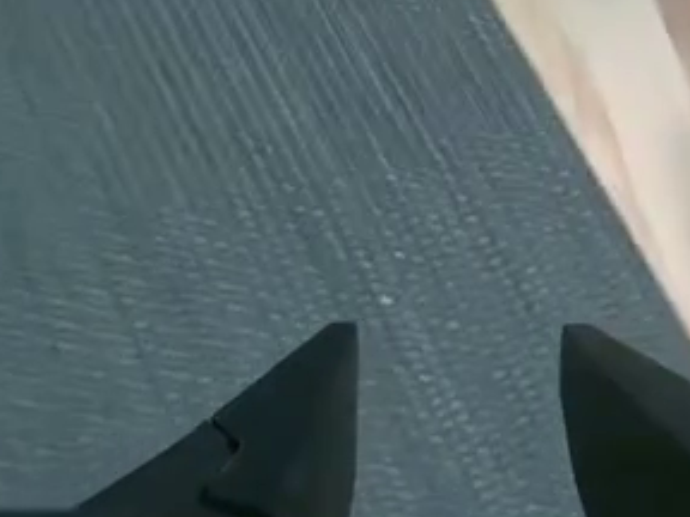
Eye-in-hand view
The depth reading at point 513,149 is 35 centimetres.
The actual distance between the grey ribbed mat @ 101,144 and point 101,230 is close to 4 centimetres.
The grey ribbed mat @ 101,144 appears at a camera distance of 33 centimetres.
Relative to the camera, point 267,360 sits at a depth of 32 centimetres.
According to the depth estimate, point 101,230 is 32 centimetres from the camera.
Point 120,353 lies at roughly 31 centimetres from the camera.
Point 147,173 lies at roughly 33 centimetres from the camera.
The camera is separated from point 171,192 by 33 centimetres.
